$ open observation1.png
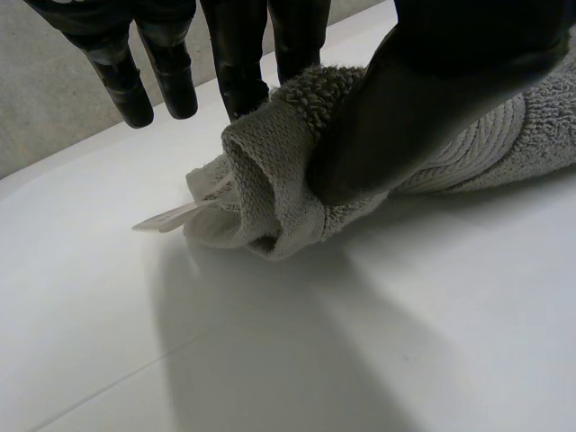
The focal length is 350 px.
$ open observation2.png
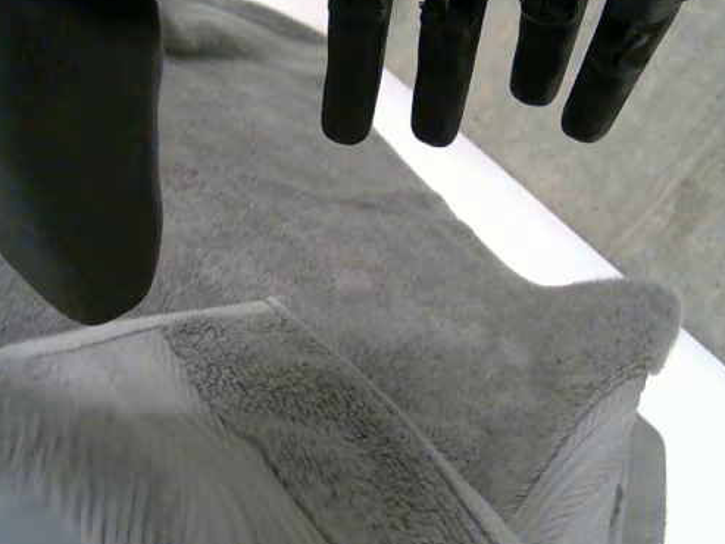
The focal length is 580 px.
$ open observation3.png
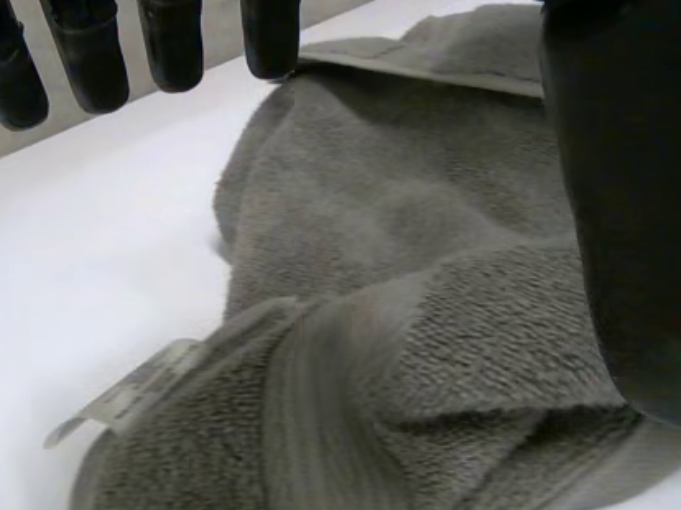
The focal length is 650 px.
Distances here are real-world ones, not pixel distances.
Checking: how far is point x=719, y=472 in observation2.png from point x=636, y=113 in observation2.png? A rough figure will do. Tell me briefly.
Close to 433 mm.
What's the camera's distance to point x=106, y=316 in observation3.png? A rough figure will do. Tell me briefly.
336 mm.
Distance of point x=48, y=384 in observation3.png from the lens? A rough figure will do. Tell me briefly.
Roughly 293 mm.
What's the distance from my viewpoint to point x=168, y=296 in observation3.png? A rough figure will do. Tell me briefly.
Close to 339 mm.
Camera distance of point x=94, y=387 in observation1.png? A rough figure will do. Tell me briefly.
I'd estimate 153 mm.
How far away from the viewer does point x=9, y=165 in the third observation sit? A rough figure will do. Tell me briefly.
Roughly 649 mm from the viewpoint.
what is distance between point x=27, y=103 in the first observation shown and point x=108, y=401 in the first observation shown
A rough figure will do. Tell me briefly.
Roughly 566 mm in a straight line.
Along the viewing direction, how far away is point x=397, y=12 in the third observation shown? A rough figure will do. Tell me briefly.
Its depth is about 828 mm.
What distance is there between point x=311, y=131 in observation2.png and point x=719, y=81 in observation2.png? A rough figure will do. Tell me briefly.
The distance is about 451 mm.
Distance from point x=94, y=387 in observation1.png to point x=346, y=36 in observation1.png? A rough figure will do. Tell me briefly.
That's roughly 565 mm.
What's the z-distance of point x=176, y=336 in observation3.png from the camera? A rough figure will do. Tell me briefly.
Maybe 306 mm.
